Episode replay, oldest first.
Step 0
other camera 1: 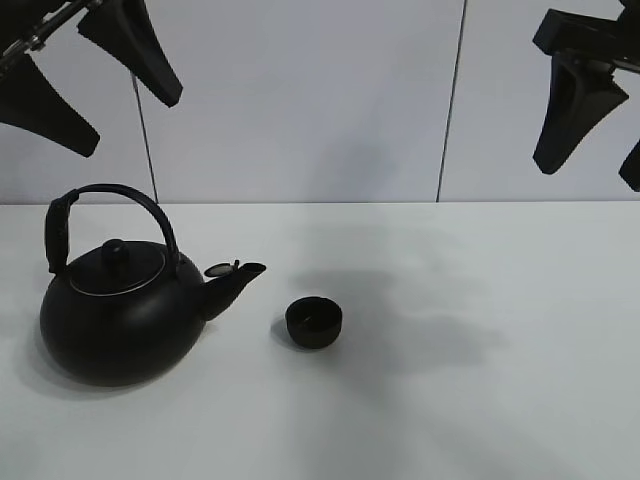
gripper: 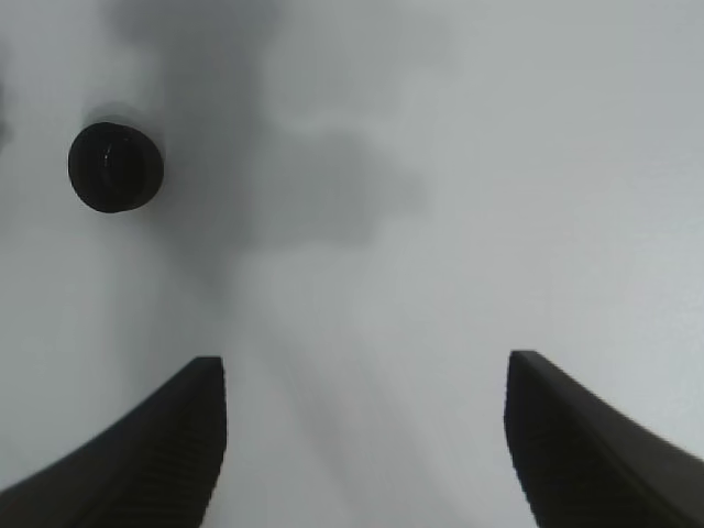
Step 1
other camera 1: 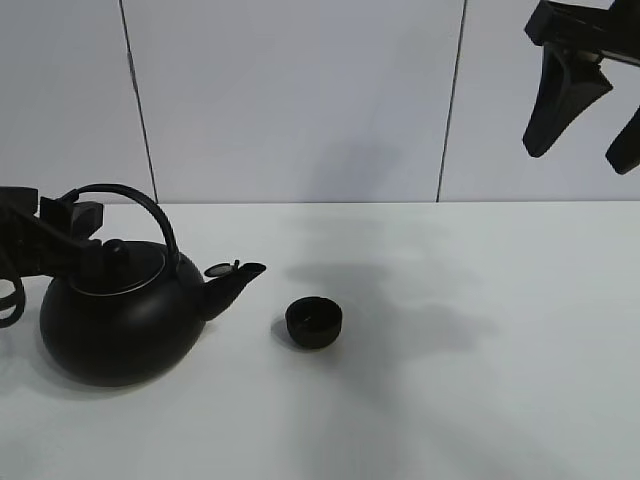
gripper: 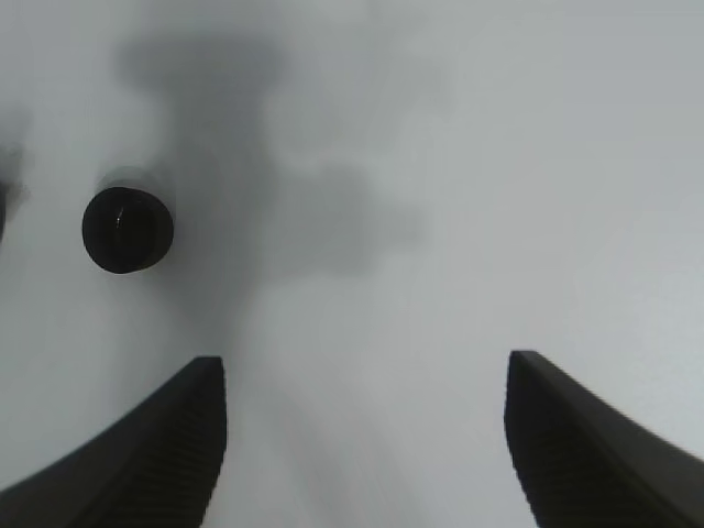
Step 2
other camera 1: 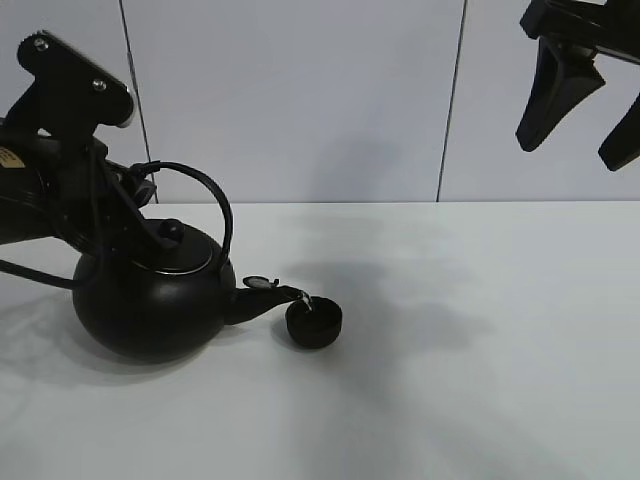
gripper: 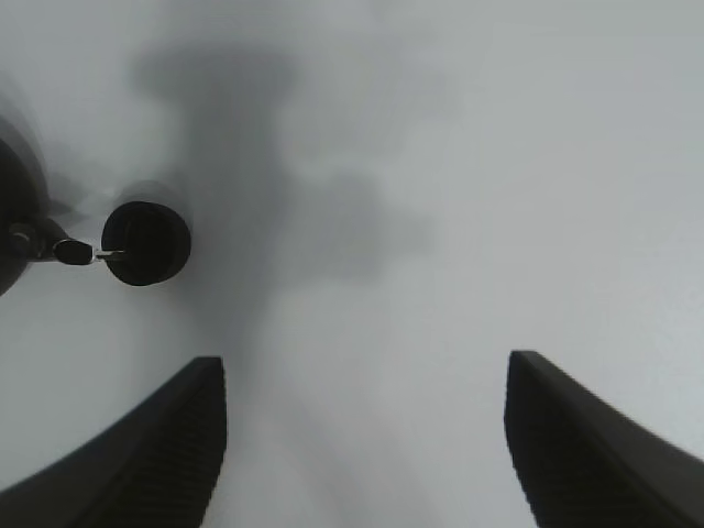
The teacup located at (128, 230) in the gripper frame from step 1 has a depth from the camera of 34 cm.
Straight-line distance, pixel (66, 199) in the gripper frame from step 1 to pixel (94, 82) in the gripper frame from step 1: 8 cm.
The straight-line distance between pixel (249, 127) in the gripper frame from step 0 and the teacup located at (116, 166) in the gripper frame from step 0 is 8 cm.
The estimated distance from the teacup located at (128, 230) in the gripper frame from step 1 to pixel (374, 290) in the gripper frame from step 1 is 15 cm.
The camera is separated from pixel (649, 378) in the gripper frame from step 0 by 30 cm.
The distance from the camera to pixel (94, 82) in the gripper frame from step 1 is 36 cm.
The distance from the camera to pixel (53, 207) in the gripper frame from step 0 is 35 cm.
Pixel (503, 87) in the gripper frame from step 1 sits 31 cm from the camera.
